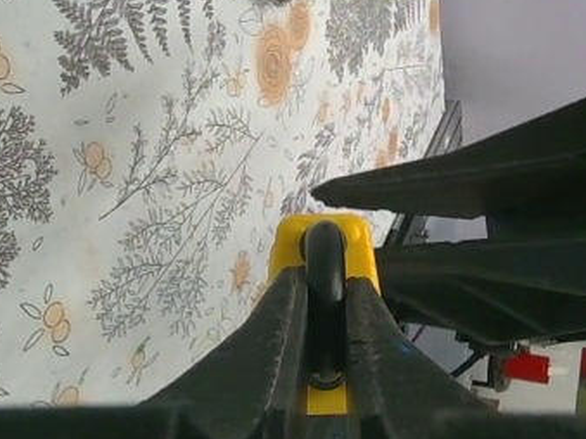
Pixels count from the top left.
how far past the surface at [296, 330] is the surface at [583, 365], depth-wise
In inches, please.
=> 111.7 inches
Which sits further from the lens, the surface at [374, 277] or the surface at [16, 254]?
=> The surface at [16, 254]
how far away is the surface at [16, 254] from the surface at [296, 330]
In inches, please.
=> 6.1 inches
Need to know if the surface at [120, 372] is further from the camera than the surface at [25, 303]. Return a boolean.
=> True
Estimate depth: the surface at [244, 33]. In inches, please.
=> 13.9 inches
